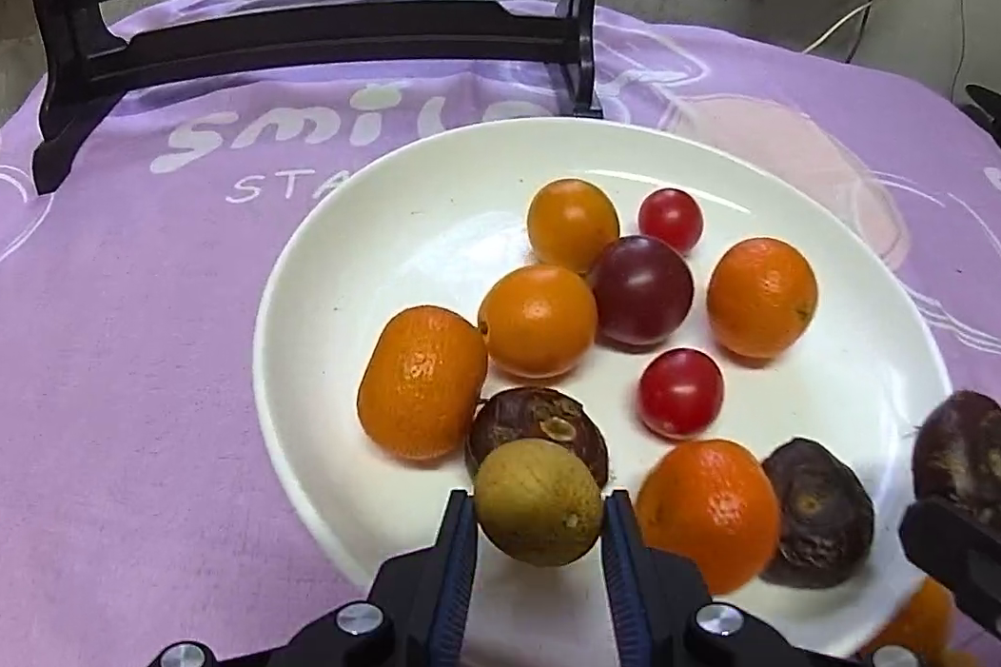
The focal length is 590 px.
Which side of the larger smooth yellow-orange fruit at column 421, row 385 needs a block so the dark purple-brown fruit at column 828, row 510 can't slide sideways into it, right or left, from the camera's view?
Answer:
right
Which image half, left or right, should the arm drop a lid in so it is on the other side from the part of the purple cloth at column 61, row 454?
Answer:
right
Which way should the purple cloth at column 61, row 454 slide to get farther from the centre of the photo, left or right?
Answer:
left
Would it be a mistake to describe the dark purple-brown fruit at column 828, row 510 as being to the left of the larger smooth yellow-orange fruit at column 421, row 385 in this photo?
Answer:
yes
